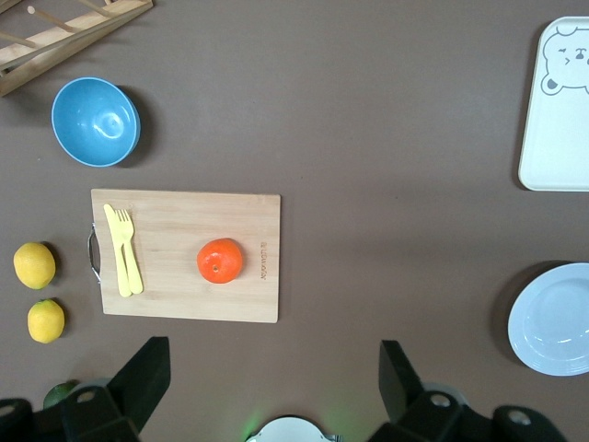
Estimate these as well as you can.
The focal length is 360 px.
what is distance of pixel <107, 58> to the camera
57.8 centimetres
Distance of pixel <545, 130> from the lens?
58.4 centimetres
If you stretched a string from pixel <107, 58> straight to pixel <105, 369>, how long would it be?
57.9 centimetres
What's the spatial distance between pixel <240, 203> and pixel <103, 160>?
23.2 centimetres
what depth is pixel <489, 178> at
60.8 centimetres
